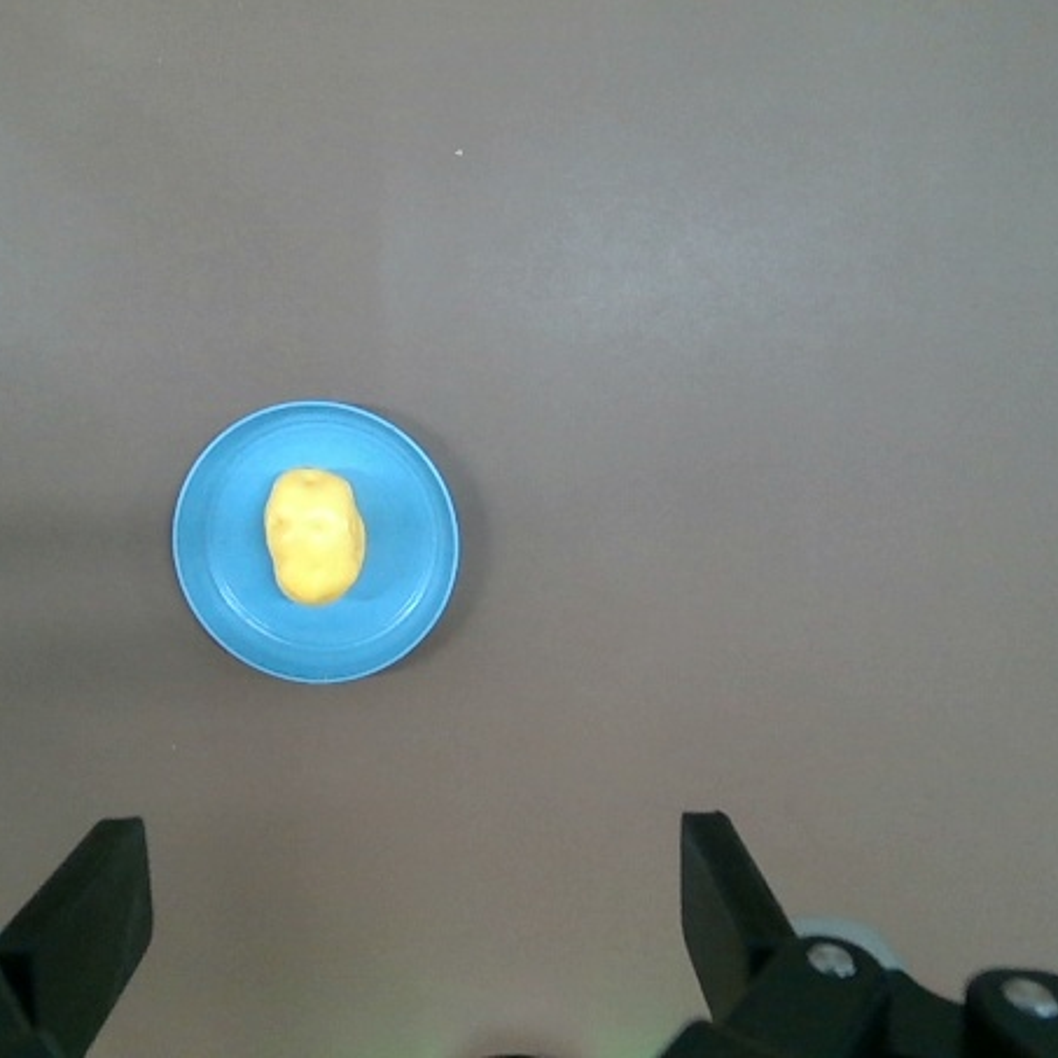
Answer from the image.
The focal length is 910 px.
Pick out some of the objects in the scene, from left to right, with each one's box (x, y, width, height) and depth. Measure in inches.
blue plate: [173, 402, 287, 282]; 24.9 in
yellow potato: [264, 467, 103, 138]; 22.8 in

